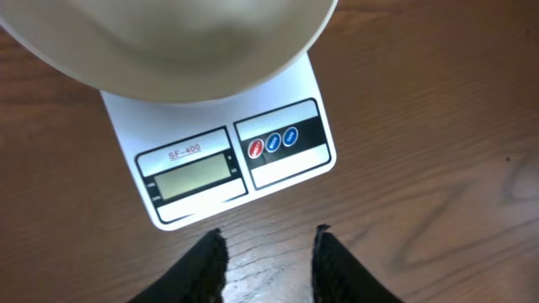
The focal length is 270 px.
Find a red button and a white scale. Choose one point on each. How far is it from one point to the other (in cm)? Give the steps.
Red button: pixel (255, 148), depth ≈ 20.9 cm
White scale: pixel (217, 151), depth ≈ 20.2 cm
Offset in the image plane ≈ 2.8 cm
Depth offset = 20.9 - 20.2 = 0.7 cm
Straight-line distance = √(offset in the image plane² + depth offset²) = √(2.8² + 0.7²) = 2.9 cm
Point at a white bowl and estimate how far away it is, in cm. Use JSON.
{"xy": [162, 50], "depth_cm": 17.7}
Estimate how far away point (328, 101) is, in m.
0.240
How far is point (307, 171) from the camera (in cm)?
22.1
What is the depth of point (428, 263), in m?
0.261
